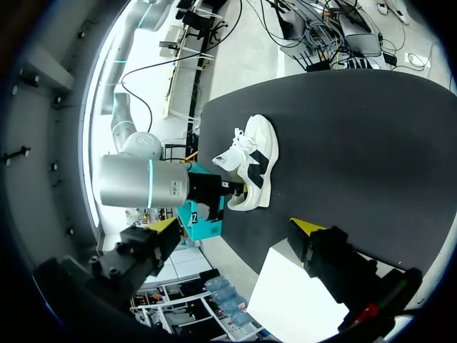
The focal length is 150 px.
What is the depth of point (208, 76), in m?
2.732
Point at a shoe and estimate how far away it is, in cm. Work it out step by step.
Location: (253, 153)
Edge pixels: (245, 127), (245, 210)
Span in pixels = 210 - 127 = 83 px
True span ≈ 24.8 cm
Distance = focal length · true span / span in pixels = 150 · 24.8 / 83 = 44.8 cm
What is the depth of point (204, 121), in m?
0.871
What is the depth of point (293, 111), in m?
0.366
